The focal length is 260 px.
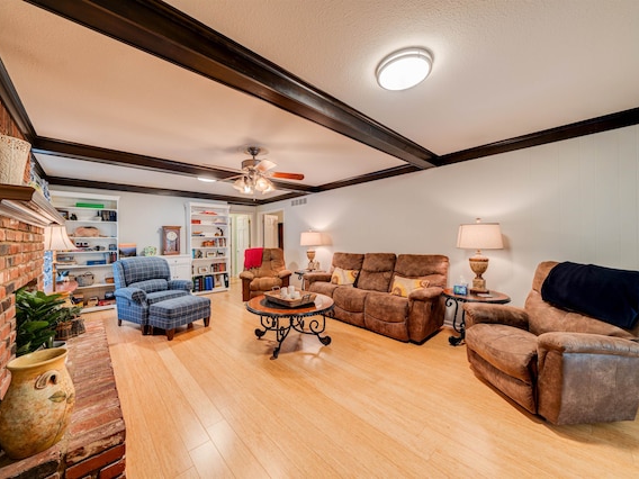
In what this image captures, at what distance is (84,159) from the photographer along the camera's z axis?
3.02 m

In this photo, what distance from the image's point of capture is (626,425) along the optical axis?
174cm

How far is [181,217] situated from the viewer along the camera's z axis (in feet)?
18.6

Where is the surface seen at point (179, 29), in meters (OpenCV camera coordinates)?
(-0.72, -1.08, 1.30)

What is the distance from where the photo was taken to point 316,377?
230 cm

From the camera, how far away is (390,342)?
306 centimetres

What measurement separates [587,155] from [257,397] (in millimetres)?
3805

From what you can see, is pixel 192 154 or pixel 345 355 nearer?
pixel 345 355

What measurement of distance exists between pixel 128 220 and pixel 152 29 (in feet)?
15.9

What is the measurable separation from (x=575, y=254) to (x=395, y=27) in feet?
9.37

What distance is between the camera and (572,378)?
1635 mm

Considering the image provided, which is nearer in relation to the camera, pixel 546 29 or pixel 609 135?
pixel 546 29

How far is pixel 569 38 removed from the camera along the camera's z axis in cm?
147

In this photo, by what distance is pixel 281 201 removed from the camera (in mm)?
6495

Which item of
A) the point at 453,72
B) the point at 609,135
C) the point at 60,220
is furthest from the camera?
the point at 609,135

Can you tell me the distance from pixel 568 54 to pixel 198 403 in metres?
3.45

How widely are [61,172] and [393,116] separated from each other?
5066mm

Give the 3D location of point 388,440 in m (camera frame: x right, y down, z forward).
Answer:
(0.43, 1.25, 1.60)

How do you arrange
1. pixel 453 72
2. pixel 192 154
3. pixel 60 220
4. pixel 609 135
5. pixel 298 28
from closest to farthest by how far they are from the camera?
pixel 298 28
pixel 453 72
pixel 60 220
pixel 609 135
pixel 192 154

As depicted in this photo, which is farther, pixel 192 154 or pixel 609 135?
pixel 192 154

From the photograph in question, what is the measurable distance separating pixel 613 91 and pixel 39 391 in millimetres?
3961

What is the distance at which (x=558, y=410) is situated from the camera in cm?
166

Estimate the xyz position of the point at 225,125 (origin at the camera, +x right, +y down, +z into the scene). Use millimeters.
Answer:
(-911, -1108, 2466)
